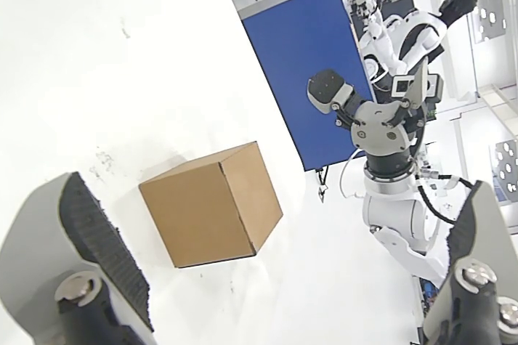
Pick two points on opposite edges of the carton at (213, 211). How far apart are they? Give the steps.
Real size ≈ 11.0 cm
Edges: (158, 231), (274, 189)
Size in the image = √((274 − 158)² + (231 − 189)²) = 123 px
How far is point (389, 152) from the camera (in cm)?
42.9
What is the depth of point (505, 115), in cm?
671.2
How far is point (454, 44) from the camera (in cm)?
652.4
